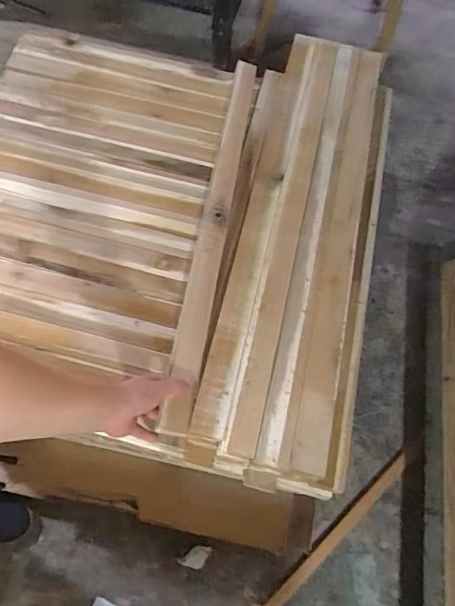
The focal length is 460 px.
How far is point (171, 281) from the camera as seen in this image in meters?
0.748

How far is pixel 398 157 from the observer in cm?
146.7

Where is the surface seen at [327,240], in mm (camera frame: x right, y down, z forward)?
(148, -93, 684)

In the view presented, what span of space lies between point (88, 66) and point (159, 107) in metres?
0.176

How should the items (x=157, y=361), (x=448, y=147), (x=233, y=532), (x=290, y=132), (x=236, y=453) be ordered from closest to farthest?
(x=236, y=453) < (x=157, y=361) < (x=290, y=132) < (x=233, y=532) < (x=448, y=147)

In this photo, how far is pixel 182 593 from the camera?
0.919 metres

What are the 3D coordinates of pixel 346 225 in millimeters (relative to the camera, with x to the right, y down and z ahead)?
(179, -116, 693)

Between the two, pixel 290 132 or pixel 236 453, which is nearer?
pixel 236 453

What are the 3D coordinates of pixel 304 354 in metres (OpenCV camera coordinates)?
(0.100, 0.067, 0.596)

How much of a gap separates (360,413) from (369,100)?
679 mm

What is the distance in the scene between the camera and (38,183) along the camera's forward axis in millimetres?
813

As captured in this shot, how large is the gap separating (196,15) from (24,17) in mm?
637

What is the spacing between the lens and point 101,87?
922 mm

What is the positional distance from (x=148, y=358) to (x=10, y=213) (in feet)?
1.162

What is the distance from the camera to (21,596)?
2.984ft

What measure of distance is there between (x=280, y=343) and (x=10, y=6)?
1.683m

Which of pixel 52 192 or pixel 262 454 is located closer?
pixel 262 454

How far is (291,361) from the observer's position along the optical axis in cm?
58.8

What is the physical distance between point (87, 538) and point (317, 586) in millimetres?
478

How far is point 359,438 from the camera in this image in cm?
106.3

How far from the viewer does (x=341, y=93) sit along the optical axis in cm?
81.9

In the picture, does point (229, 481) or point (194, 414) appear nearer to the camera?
point (194, 414)

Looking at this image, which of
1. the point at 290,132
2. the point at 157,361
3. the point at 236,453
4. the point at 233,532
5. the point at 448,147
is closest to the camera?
the point at 236,453
